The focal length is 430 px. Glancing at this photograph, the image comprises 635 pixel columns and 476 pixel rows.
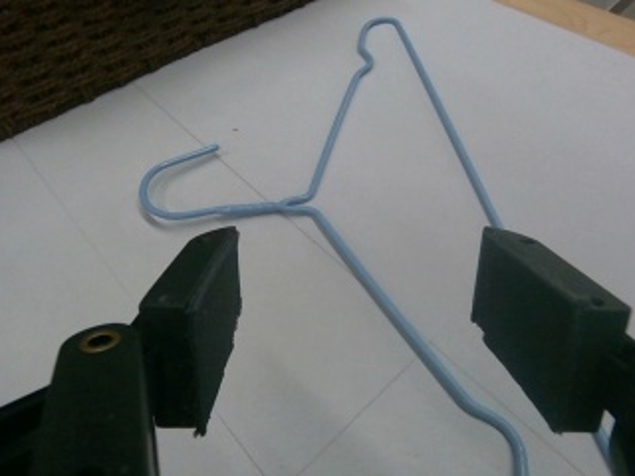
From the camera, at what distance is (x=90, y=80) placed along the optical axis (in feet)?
1.002

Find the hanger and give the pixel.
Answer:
(376, 288)

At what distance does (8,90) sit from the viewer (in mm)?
277

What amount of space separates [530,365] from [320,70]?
295 mm

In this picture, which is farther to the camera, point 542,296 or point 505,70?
point 505,70

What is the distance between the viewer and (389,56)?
34.0 centimetres

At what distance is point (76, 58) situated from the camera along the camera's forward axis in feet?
0.959

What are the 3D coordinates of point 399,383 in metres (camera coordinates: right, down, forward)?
(0.037, 0.065, 0.191)

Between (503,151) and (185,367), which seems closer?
(185,367)

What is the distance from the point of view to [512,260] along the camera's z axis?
87mm

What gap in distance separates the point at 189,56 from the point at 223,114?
3.21 inches

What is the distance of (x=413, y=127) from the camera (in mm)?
290

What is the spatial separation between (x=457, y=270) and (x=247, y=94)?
0.197 meters

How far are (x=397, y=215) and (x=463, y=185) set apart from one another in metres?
0.047

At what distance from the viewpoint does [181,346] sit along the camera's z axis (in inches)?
2.83

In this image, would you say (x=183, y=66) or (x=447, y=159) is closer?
(x=447, y=159)

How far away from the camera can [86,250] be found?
0.779 ft

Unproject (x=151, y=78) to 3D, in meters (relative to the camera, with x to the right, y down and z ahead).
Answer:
(-0.127, -0.122, 0.329)
